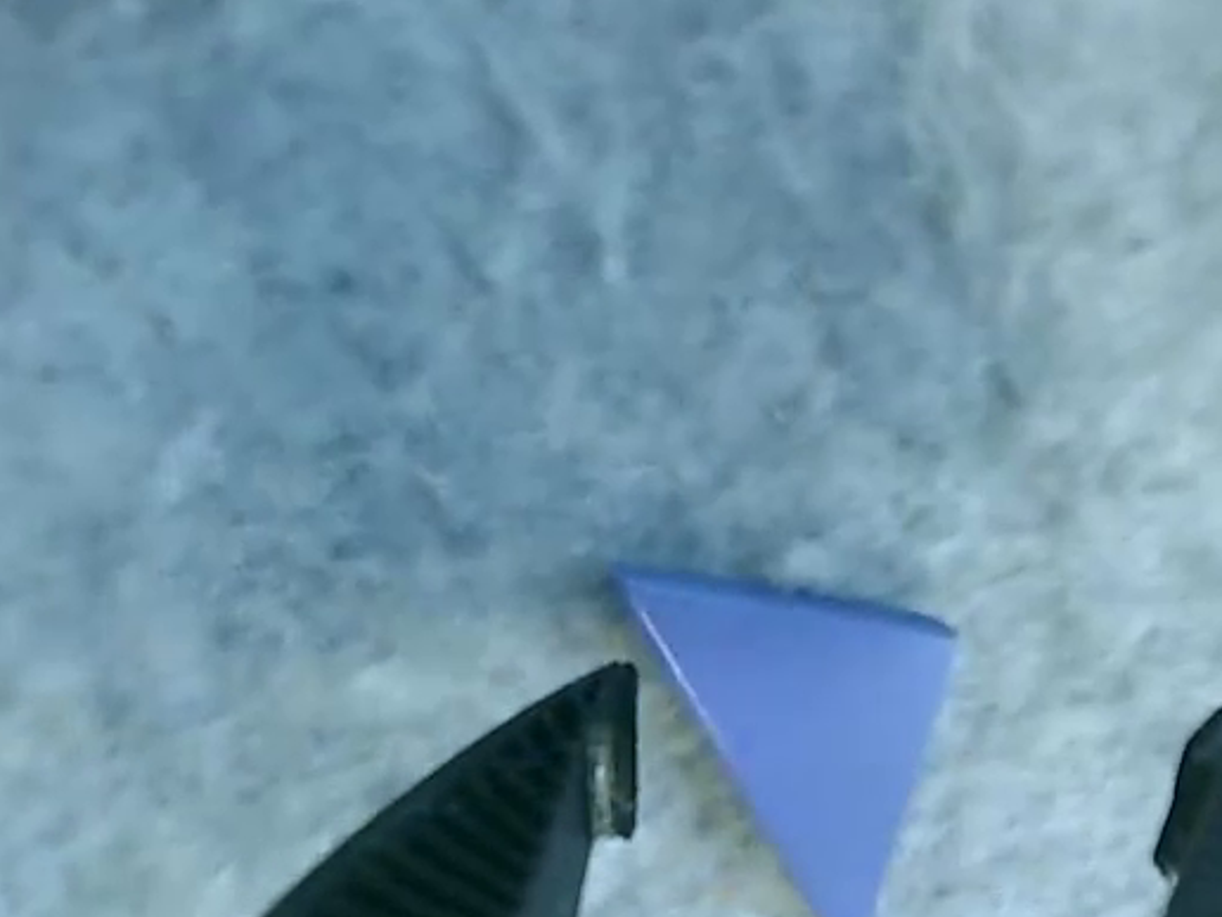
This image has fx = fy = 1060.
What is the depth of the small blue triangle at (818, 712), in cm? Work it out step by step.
Physical size: about 3.4 cm
Edges: (726, 767), (953, 633)
Size in the image = sqrt((953 - 726)^2 + (767 - 633)^2) = 264 px
Distance from the camera = focal length * physical size / size in the image = 1060 * 3.4 / 264 = 13.7 cm
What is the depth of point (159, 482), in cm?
11.3
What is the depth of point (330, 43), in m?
0.110
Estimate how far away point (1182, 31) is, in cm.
14.7
